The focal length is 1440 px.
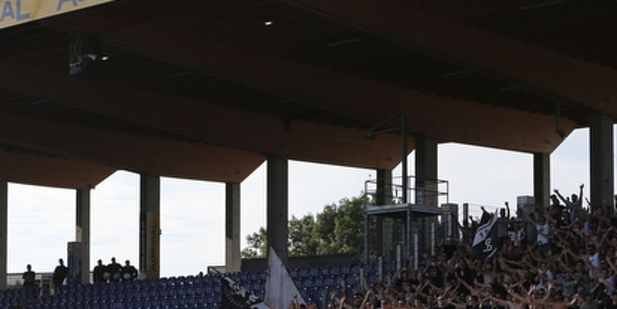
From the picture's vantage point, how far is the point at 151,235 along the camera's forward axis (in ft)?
186

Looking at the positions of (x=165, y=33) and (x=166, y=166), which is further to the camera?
(x=166, y=166)

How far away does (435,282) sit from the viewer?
38973 mm

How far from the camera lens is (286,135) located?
5152cm

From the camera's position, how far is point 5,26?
121 feet

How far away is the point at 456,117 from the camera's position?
47.4m

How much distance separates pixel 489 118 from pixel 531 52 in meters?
8.78

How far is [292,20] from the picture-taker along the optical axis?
3720 centimetres

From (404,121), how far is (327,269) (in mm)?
5639

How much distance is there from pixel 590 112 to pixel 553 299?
1243 cm

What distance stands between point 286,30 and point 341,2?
4360 mm

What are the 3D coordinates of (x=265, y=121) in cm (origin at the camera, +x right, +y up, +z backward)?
(-150, 114, -5052)

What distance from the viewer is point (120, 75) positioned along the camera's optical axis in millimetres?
44299

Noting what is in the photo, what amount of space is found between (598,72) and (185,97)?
541 inches

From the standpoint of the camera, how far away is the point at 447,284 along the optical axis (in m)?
37.8

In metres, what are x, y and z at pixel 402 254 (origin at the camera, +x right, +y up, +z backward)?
(2.80, -2.98, -42.77)

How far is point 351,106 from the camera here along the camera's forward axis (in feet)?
146

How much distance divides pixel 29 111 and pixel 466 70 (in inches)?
634

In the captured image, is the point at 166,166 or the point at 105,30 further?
the point at 166,166

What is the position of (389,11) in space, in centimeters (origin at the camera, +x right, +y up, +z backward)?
(200, 354, -3566)

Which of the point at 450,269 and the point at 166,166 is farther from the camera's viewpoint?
the point at 166,166
